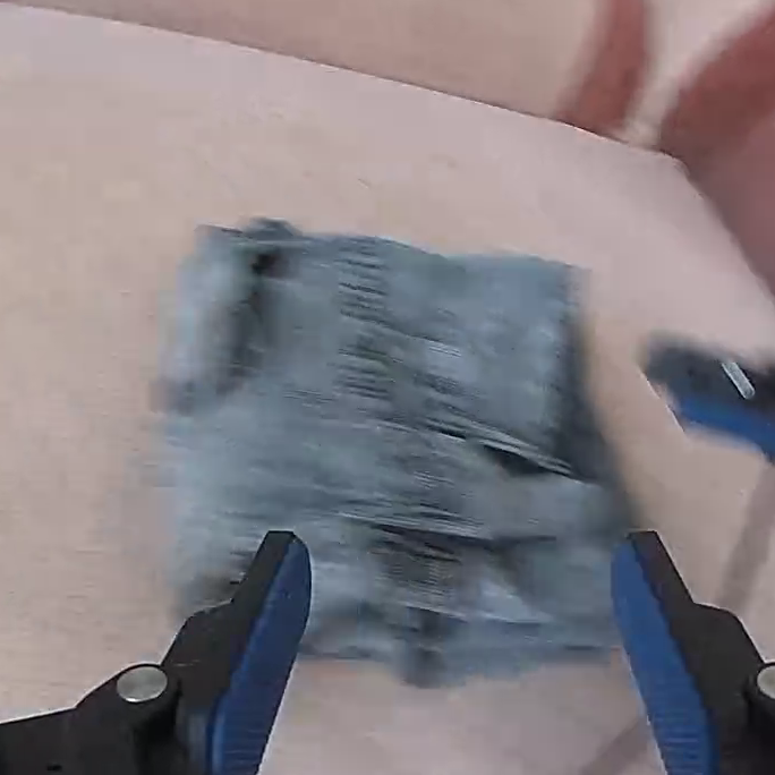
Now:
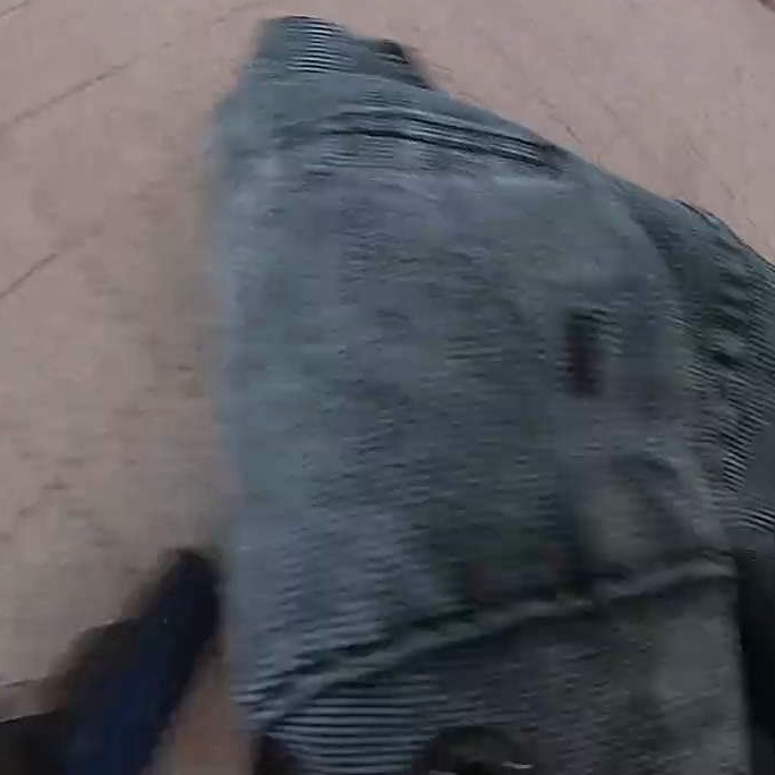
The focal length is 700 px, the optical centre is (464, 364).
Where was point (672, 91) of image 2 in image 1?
[484, 216]
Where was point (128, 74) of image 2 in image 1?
[166, 246]
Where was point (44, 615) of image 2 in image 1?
[143, 426]
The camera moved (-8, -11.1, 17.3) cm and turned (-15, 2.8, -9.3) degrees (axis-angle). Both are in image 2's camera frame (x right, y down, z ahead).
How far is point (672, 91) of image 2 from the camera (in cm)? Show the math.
Match in image 1: (484, 216)
Lens distortion: too large to triangulate
Estimated depth ≈ 30.6 cm
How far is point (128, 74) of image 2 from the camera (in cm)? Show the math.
Match in image 1: (166, 246)
Lens distortion: too large to triangulate
Estimated depth ≈ 14.6 cm
